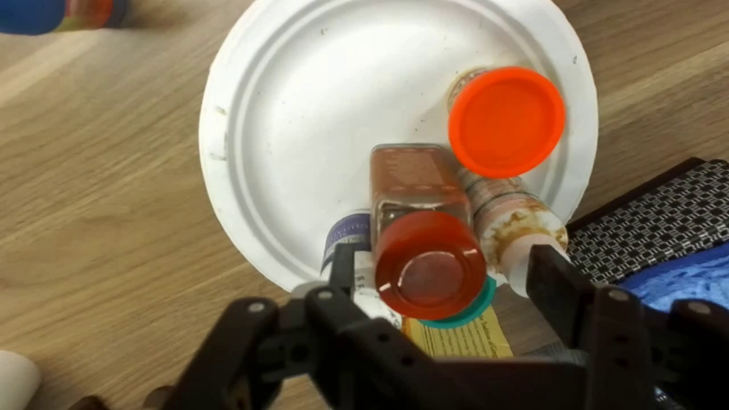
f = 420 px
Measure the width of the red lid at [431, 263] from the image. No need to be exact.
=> 4 cm
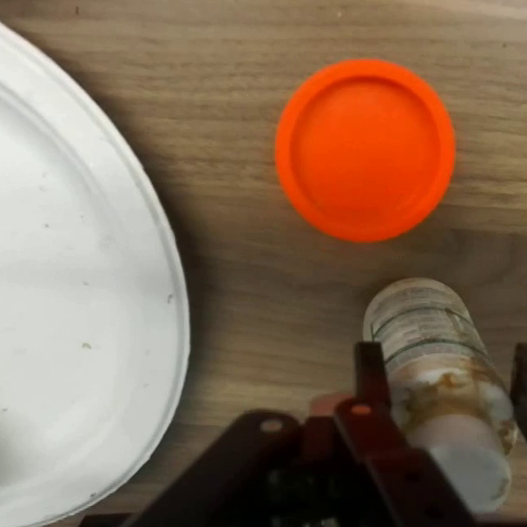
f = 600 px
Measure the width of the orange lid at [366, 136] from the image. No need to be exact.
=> 5 cm
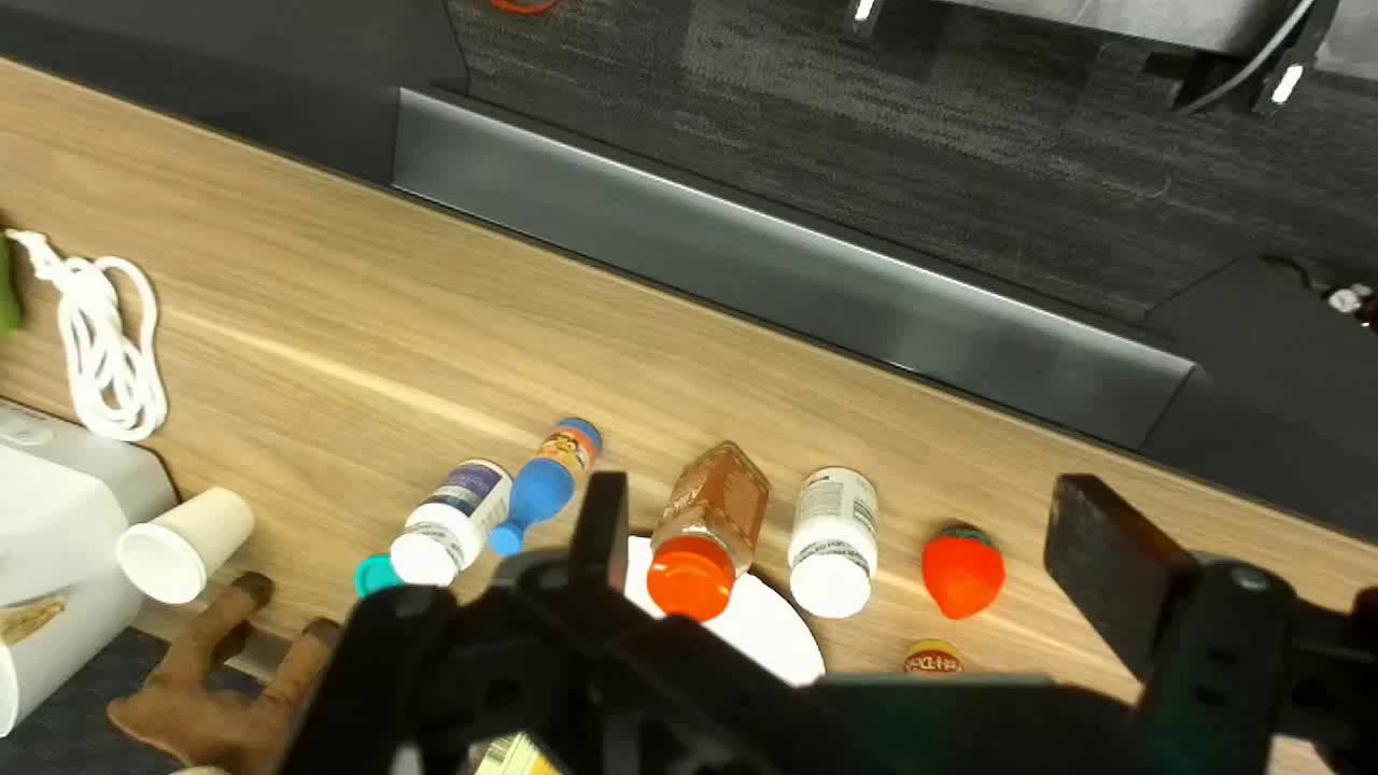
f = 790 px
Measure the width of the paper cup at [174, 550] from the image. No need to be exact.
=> 6 cm
